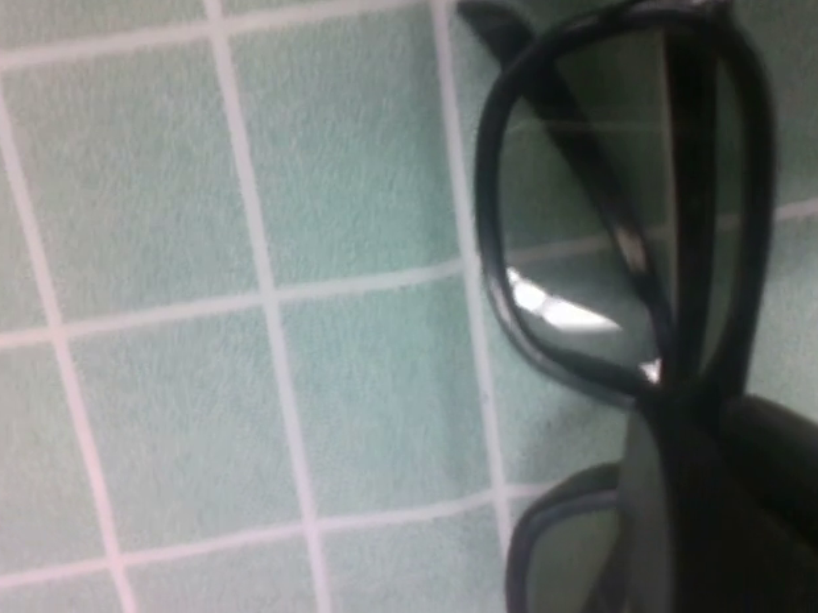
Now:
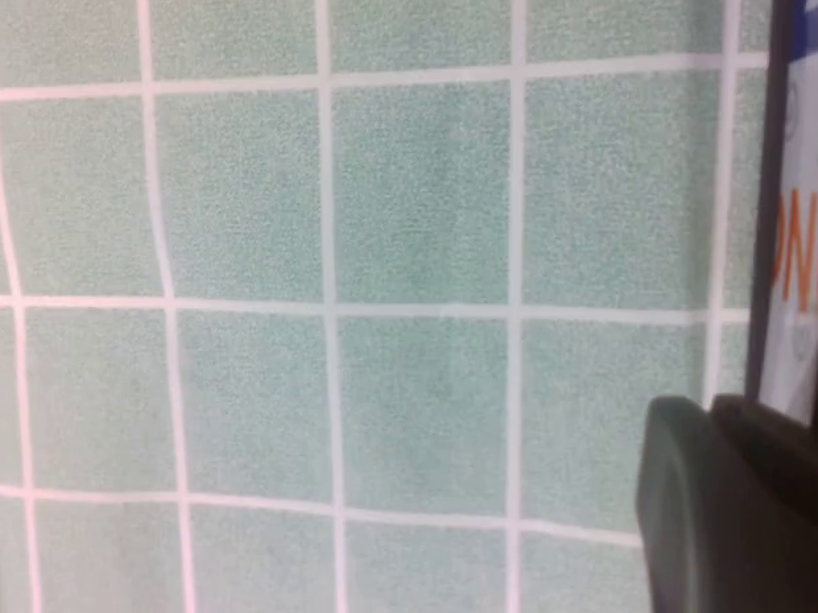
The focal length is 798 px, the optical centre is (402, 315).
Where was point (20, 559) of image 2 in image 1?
out of view
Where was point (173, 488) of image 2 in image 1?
out of view
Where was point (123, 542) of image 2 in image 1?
out of view
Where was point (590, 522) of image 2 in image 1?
[301, 2]
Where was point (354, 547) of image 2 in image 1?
[15, 114]
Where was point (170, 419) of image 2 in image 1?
out of view
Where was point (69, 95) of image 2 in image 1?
out of view
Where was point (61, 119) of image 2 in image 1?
out of view
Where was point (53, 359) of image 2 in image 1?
out of view
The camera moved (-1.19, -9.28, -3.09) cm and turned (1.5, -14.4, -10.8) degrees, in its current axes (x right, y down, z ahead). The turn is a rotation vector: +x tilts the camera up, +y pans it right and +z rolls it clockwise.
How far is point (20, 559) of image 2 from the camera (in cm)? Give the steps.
Same point in image 1: out of view, so can't triangulate
Depth by eye ≈ 20.5 cm
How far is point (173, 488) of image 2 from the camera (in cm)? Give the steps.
Same point in image 1: out of view, so can't triangulate
Depth by eye ≈ 19.1 cm
